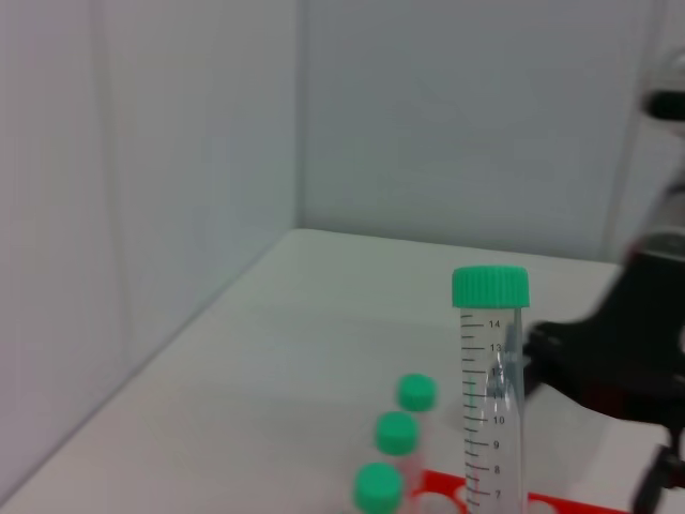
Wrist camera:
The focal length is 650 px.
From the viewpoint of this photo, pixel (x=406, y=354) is 57.3 cm away.
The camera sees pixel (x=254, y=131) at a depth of 66.7 cm.
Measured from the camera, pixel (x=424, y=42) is 70.7 cm away.
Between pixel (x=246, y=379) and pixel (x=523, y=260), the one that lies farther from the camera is pixel (x=523, y=260).
